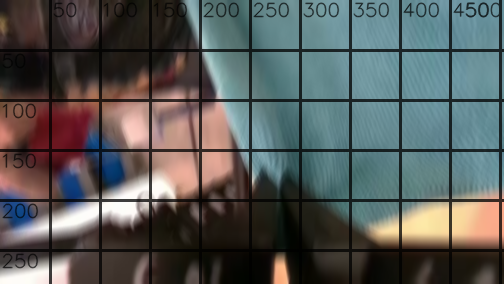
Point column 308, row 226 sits 6 cm from the camera.
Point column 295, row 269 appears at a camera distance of 7 cm.
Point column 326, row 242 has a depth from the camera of 5 cm.
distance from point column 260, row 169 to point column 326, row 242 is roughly 6 cm
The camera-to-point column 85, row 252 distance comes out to 3 cm.
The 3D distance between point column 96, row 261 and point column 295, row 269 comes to 5 cm.
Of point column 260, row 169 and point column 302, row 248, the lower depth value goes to point column 302, row 248.
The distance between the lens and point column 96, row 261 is 3 cm.
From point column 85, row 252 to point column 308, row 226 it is 5 cm.
